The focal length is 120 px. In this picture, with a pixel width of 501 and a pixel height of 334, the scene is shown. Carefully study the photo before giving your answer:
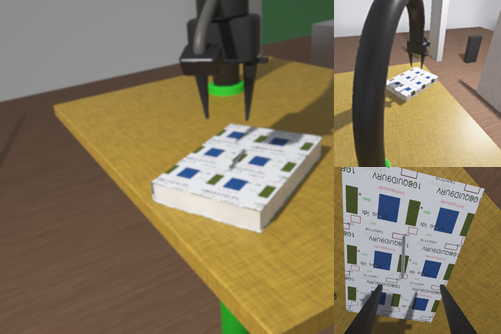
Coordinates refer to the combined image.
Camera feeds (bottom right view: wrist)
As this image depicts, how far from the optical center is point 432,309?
0.214 m

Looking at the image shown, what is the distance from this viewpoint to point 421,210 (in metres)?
0.144

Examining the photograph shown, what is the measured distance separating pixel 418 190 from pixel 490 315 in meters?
0.303

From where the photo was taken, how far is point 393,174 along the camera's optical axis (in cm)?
12.8

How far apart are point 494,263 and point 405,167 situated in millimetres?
212

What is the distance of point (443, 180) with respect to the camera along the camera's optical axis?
0.133 metres

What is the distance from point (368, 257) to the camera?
0.550 ft

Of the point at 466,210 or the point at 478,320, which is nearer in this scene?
the point at 466,210

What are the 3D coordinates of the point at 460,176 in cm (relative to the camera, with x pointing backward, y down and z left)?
(-15.9, -10.0, -5.7)

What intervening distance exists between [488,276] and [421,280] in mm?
134

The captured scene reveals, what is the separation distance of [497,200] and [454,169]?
3.732 ft

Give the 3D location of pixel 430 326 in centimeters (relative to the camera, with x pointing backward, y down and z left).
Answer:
(-28.1, 18.1, -3.1)

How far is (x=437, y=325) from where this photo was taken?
0.280 meters

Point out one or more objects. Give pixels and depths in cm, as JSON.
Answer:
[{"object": "book", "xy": [381, 229], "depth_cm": 15.2}]

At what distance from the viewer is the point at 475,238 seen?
0.642 feet

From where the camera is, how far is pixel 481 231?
191 mm
